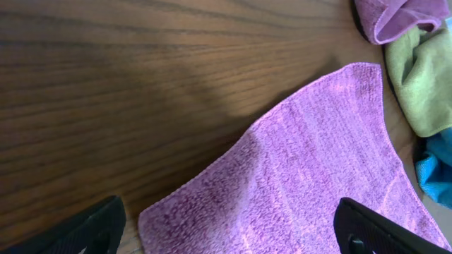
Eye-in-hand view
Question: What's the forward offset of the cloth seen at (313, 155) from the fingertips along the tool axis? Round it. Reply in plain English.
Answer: 10cm in the pointing direction.

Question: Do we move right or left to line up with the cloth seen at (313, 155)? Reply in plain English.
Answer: Pretty sure it's right.

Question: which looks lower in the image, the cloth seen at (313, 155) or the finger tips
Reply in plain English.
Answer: The finger tips are lower in the image.

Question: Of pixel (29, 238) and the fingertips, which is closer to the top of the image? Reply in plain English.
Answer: The fingertips are closer to the top edge than pixel (29, 238).

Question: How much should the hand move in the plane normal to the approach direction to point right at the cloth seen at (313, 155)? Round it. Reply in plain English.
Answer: Go 8cm to the right and 4cm down.

